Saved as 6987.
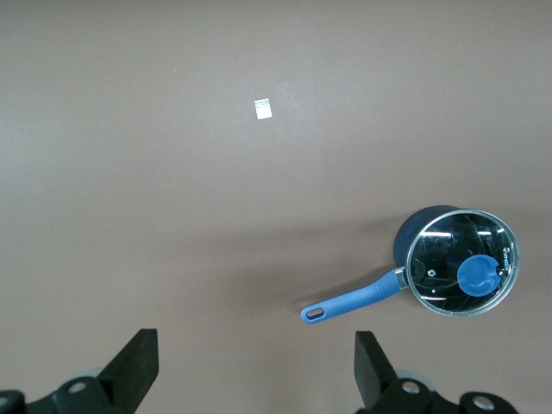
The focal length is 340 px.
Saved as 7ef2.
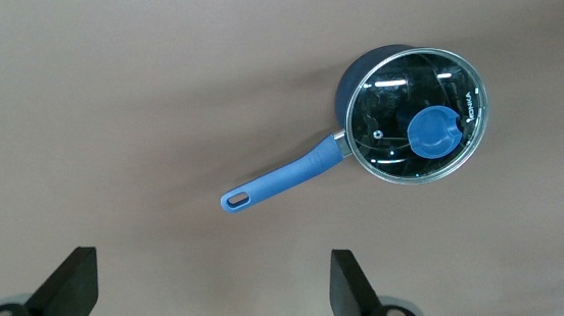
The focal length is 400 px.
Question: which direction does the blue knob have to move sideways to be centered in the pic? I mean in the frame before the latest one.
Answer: left

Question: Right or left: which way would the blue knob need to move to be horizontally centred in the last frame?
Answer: left

